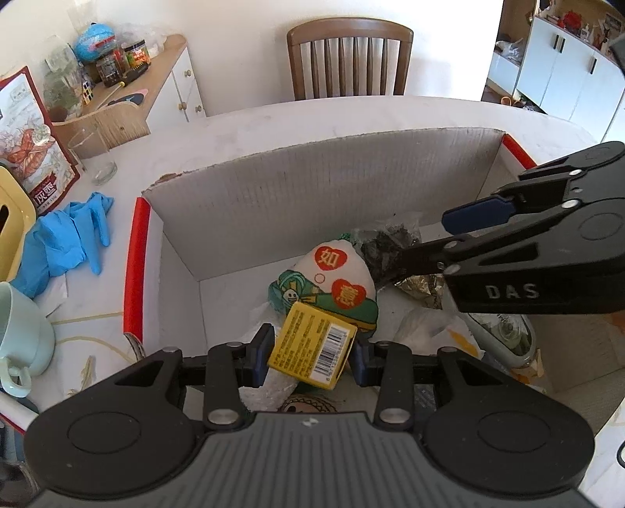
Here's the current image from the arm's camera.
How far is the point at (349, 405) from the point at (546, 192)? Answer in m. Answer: 0.186 m
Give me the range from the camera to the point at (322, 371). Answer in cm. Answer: 11.2 cm
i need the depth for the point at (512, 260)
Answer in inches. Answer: 3.4 in
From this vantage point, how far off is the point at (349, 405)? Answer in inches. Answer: 7.4 in
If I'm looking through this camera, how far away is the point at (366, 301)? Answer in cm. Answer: 19.2 cm
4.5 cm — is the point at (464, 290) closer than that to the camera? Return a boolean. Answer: false
